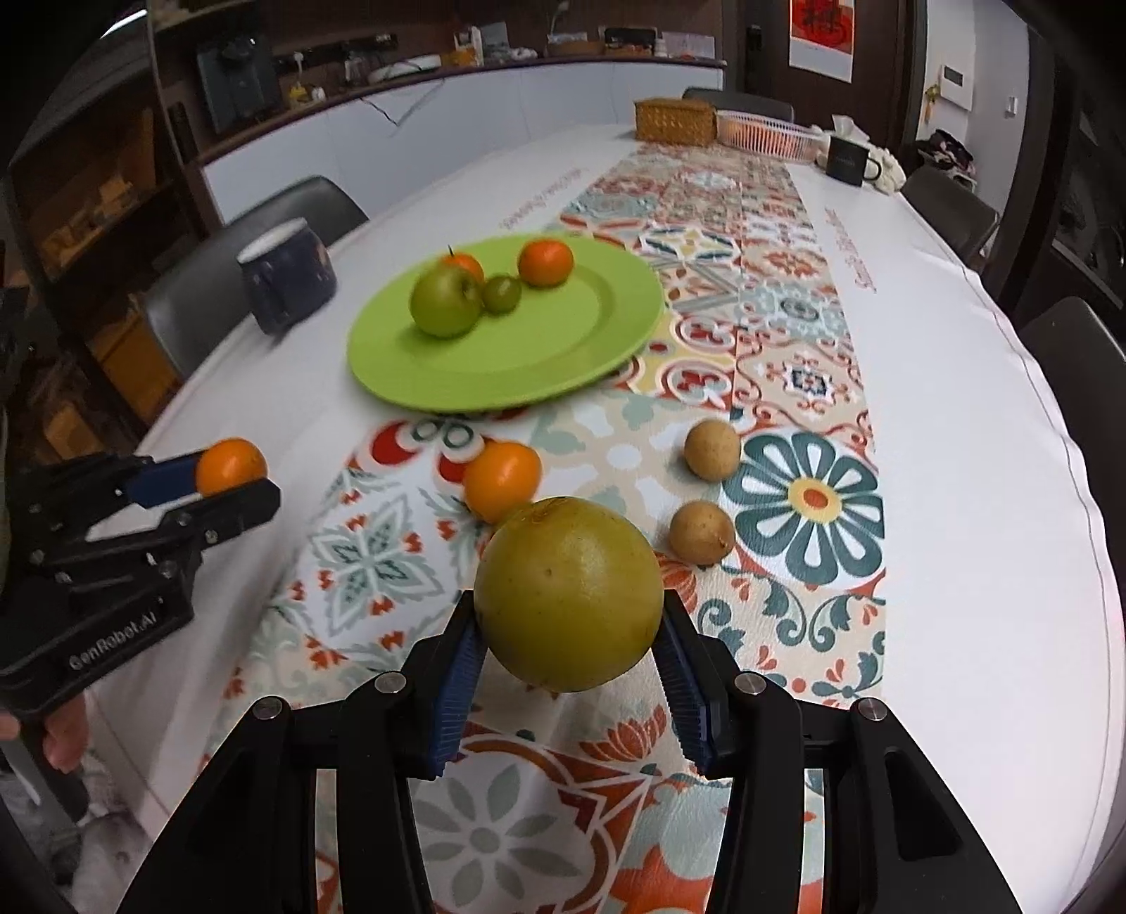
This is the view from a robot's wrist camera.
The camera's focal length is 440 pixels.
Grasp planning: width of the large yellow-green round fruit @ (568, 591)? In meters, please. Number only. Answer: 0.043
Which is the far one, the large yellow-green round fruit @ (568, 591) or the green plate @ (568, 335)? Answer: green plate
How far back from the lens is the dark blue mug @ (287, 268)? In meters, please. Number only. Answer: 0.289
